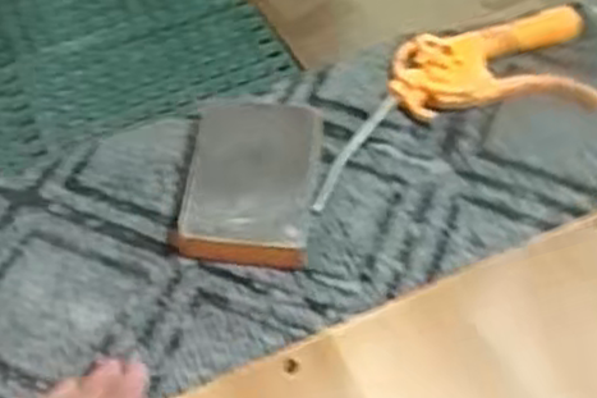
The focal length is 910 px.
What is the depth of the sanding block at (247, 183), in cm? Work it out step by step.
Edges: (262, 100), (237, 264)
Physical size ≈ 9.6 cm
Size in the image = √((262 − 237)² + (264 − 100)²) = 166 px
Distance = focal length × physical size ÷ size in the image = 910 × 9.6 ÷ 166 = 52.6 cm
